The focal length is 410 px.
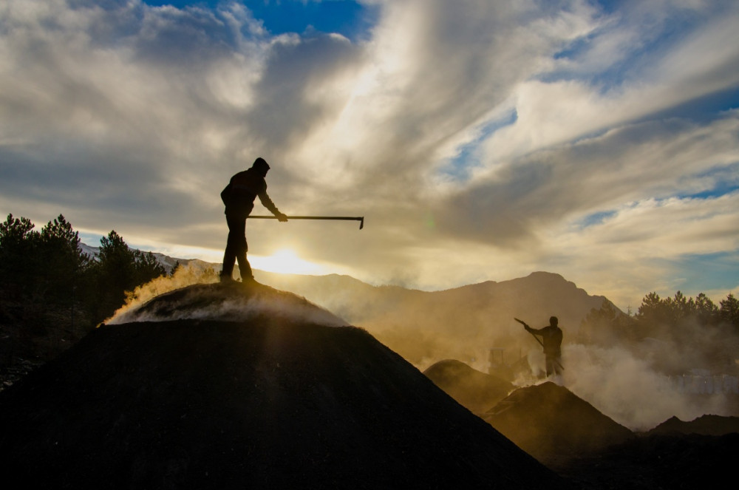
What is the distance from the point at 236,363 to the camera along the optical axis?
6812mm

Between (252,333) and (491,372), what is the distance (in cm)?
3758

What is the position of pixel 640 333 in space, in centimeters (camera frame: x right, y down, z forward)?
(4754, 1556, 7231)

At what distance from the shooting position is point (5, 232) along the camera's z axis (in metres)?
34.6

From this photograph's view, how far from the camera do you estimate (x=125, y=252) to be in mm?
39125

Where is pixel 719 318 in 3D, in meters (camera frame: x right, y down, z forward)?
(55.95, 11.82, 65.88)

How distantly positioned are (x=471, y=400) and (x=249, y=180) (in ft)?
63.2

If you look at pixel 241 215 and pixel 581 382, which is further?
pixel 581 382

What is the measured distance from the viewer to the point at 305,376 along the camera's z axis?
7.09 meters

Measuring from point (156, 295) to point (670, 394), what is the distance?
29370 mm

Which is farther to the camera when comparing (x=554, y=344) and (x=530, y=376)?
(x=530, y=376)

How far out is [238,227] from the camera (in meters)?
8.62

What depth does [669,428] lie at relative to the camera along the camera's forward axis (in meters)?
16.3

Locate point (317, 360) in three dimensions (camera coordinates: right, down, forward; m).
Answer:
(-0.96, 2.12, 7.59)

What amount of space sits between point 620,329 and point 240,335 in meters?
84.3

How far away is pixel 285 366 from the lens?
23.3ft

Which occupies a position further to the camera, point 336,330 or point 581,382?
point 581,382

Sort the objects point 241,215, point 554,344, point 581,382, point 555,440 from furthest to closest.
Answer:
point 581,382
point 554,344
point 555,440
point 241,215

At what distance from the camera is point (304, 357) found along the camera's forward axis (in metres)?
7.48

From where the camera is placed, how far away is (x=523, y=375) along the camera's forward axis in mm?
39812

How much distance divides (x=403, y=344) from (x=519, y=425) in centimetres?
5552

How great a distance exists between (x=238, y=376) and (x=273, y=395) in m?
0.66

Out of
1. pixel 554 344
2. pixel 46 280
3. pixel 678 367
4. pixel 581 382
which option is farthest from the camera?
pixel 678 367
